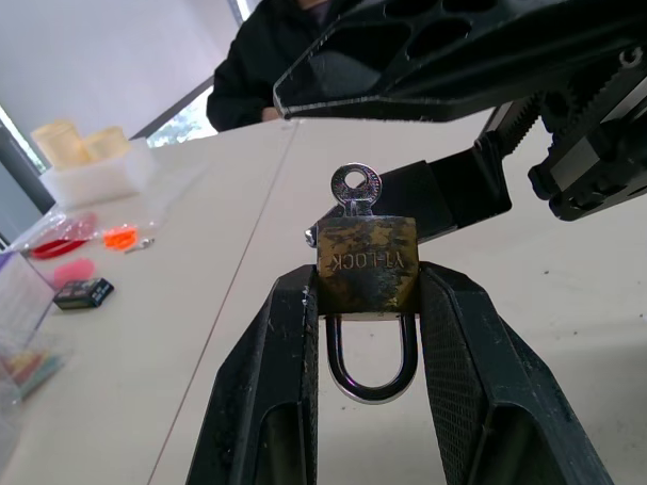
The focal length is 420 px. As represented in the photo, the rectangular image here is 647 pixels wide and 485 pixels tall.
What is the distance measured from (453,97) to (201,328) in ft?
0.93

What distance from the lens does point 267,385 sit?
61 mm

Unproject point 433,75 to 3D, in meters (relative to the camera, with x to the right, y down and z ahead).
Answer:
(0.017, -0.026, 0.065)

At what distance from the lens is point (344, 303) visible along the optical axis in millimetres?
92

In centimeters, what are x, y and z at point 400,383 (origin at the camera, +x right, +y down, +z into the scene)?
(1.8, 3.4, 10.0)

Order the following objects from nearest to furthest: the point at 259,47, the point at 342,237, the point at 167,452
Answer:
the point at 342,237, the point at 167,452, the point at 259,47

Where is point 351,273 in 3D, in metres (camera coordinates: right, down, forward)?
(0.006, 0.007, 0.092)

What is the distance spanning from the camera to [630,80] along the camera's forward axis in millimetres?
77

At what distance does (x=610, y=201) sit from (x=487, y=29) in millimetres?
70

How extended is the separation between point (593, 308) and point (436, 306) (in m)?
0.21

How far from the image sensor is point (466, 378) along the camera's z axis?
0.207 feet

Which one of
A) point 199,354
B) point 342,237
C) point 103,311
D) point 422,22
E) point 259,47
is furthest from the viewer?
point 259,47

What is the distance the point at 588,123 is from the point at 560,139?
1.2cm

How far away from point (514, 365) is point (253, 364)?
4.0 cm

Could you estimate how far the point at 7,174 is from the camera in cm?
80.2

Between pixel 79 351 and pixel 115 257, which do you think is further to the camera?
pixel 115 257

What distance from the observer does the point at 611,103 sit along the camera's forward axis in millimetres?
84

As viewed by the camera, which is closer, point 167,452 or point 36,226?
point 167,452

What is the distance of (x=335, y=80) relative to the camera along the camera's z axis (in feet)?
0.22

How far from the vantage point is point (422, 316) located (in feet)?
0.30

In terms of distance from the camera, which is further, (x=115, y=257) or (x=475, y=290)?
(x=115, y=257)

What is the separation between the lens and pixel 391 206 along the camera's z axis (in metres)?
0.13

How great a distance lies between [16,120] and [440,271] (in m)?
0.98
